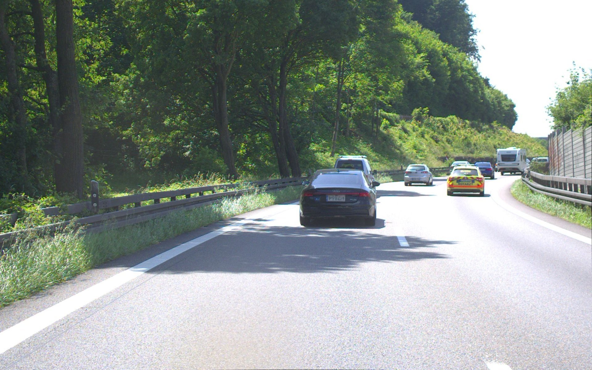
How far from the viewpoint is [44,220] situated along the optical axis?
14857 millimetres

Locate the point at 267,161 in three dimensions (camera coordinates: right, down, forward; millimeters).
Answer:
(-1877, -1420, 74467)

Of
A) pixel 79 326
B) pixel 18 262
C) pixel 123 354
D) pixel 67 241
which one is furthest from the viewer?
pixel 67 241

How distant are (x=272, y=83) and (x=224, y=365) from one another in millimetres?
50597

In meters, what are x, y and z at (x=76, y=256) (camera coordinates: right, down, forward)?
(-2.92, 0.99, 14.13)

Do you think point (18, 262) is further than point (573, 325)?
Yes

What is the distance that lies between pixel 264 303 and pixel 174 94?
35.4m

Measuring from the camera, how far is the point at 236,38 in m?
48.0

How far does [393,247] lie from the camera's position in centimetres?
1932

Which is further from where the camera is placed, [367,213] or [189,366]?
[367,213]

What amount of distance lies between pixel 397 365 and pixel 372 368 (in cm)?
28

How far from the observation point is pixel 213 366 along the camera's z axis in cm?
803

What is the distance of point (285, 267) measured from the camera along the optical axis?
15.4 m

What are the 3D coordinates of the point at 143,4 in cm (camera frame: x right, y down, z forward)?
(-688, -802, 4818)

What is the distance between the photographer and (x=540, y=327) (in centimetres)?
1027

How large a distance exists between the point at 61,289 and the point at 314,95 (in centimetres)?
6434

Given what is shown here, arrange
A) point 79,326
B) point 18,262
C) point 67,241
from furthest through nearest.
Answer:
1. point 67,241
2. point 18,262
3. point 79,326

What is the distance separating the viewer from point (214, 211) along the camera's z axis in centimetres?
2693

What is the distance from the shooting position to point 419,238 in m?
22.1

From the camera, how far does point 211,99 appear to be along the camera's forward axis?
5228 cm

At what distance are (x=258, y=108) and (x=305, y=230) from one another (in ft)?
118

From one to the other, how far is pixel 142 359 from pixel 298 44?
50128 millimetres

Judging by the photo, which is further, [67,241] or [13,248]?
[67,241]
